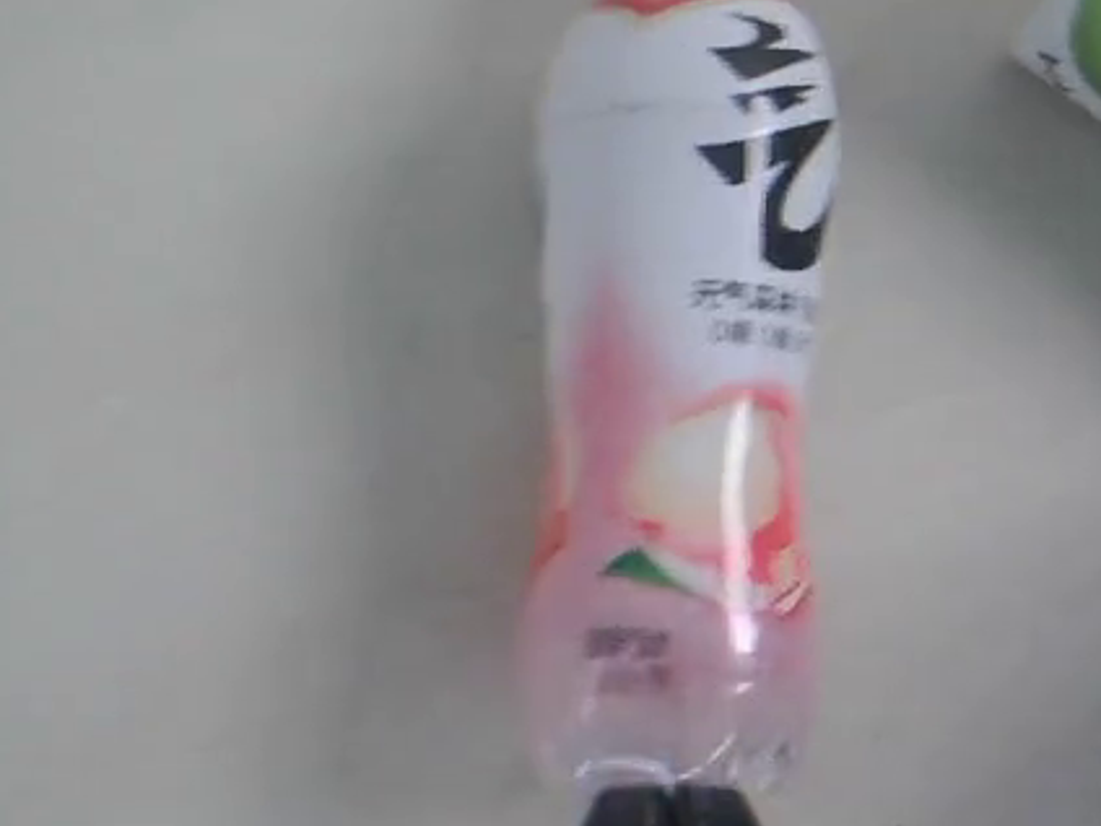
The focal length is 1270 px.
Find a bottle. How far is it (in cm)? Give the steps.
Position in the image: (689, 115)
Edge pixels: (550, 377), (807, 386)
Size in the image = sqrt((807 - 550)^2 + (386 - 377)^2) = 257 px
Real size: about 5.5 cm
Distance from the camera = focal length * real size / size in the image = 1270 * 5.5 / 257 = 27.2 cm
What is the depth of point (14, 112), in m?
0.315
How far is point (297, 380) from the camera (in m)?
0.316
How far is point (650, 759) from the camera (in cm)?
25.8
